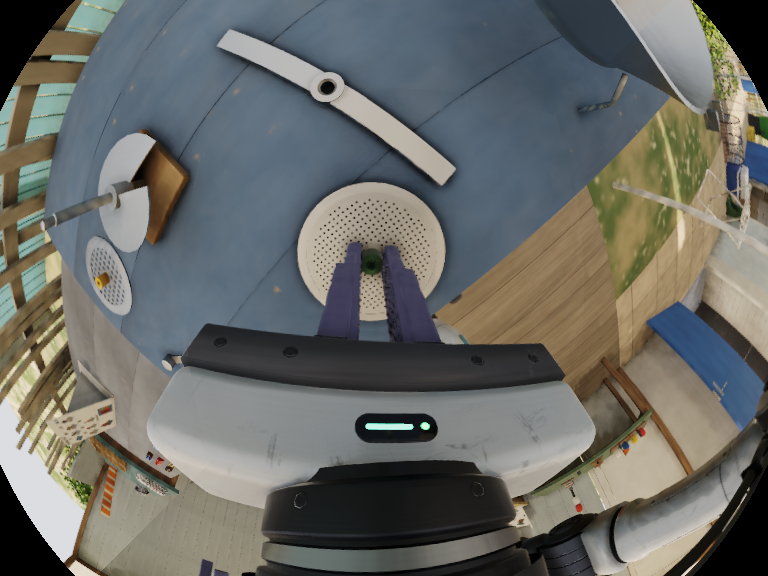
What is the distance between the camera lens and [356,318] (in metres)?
0.109

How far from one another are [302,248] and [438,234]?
0.370 ft

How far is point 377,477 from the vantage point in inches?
1.44

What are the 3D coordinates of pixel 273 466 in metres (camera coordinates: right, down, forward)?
(-0.022, 0.036, 0.039)

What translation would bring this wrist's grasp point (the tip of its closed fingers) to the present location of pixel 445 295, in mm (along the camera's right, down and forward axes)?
(72, 32, 46)

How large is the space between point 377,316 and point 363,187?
117mm

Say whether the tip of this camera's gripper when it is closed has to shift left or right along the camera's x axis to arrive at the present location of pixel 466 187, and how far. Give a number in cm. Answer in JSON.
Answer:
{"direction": "right", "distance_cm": 8.2}

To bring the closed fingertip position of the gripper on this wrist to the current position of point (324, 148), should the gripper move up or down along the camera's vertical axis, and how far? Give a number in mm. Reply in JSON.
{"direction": "up", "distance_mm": 88}

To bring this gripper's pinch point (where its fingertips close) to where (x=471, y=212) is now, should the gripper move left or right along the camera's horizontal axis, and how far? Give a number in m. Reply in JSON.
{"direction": "right", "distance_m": 0.089}

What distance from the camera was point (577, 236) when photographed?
3.529 feet

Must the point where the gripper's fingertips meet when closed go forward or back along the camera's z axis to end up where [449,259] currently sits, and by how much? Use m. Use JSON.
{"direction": "forward", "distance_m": 0.028}

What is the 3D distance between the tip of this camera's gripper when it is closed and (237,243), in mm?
131

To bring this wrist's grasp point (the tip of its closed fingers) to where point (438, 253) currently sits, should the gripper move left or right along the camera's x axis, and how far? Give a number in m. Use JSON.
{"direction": "right", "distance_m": 0.056}

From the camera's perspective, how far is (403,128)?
16.9 cm

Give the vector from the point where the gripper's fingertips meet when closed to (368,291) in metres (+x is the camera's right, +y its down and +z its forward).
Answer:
(-0.004, 0.028, 0.019)

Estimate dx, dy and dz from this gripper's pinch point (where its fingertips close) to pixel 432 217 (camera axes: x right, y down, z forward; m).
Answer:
(0.049, -0.032, -0.010)

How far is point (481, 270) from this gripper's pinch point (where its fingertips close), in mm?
113

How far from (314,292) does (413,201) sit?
11.5 centimetres

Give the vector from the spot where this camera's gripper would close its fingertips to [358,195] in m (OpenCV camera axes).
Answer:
(-0.010, -0.046, -0.021)

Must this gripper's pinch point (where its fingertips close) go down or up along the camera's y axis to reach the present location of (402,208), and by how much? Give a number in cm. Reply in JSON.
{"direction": "up", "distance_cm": 3.7}
